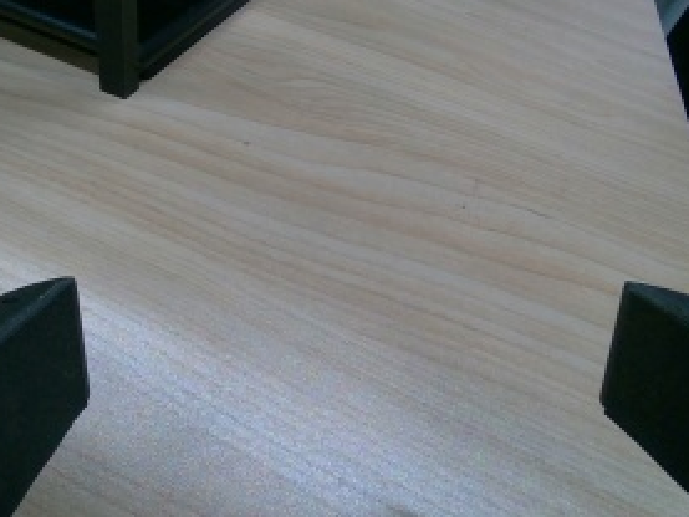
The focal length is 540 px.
**Question:** Distance from the point at (105, 239) to the point at (456, 381), in centimeters?
**Answer:** 8.2 centimeters

**Question:** What's the depth of the point at (252, 287) in this frame, in centimeters?
**Answer:** 11.8 centimeters

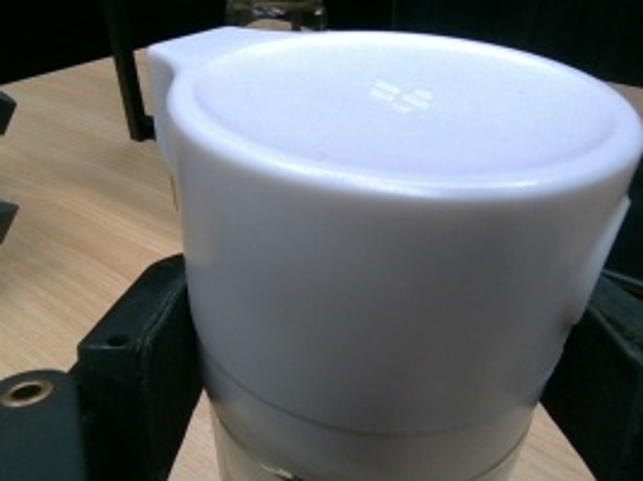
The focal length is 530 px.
**Question:** Distance from the point at (547, 431) to the point at (636, 450), in centimeters?
**Answer:** 11.7 centimeters

**Question:** What's the depth of the point at (636, 450) in this frame, in centimeters?
**Answer:** 6.3 centimeters

